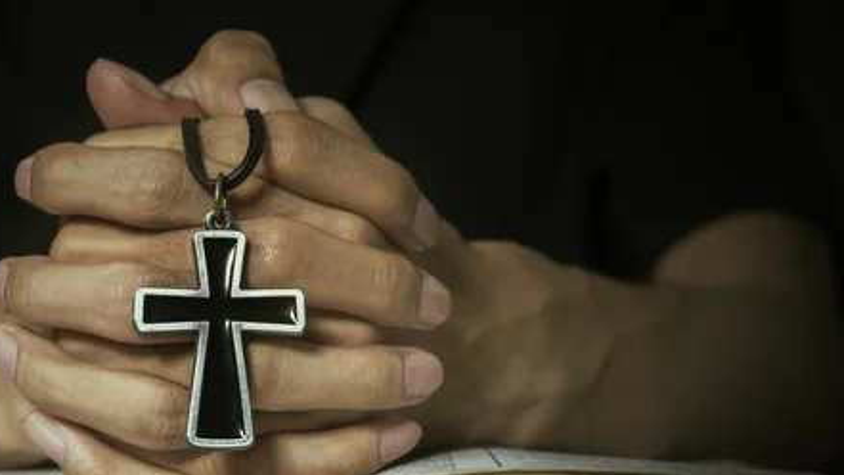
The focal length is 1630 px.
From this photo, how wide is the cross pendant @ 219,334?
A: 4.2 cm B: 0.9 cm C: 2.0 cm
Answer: A
